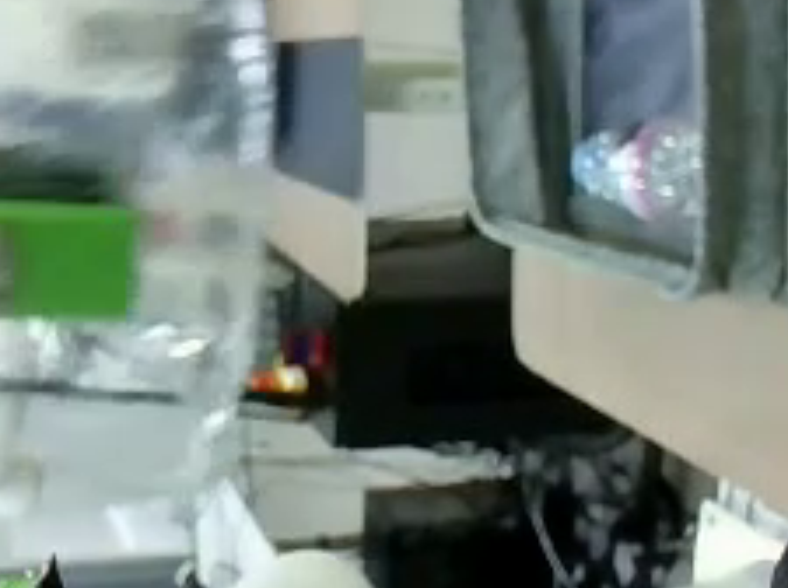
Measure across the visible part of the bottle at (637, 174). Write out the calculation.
True size: about 4.8 cm
Edges: (637, 127), (637, 215)
Apparent size = 215 - 127 = 88 px
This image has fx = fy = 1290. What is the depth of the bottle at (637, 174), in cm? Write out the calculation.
Depth = focal length * true size / apparent size = 1290 * 4.8 / 88 = 70.4 cm
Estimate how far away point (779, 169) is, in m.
0.60
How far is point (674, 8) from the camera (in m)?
0.72
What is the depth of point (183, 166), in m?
0.24
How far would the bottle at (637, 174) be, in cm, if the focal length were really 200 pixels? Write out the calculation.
Depth = focal length * true size / apparent size = 200 * 4.8 / 88 = 10.9 cm
